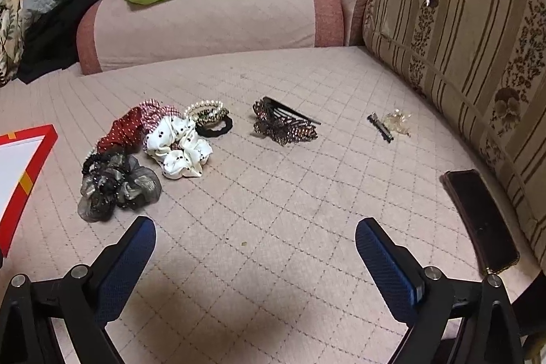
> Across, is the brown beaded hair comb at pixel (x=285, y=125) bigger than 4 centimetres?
yes
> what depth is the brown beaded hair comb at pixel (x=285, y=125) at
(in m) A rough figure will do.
I'd say 0.33 metres.
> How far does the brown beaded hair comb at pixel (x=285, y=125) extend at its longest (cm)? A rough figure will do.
10 centimetres end to end.
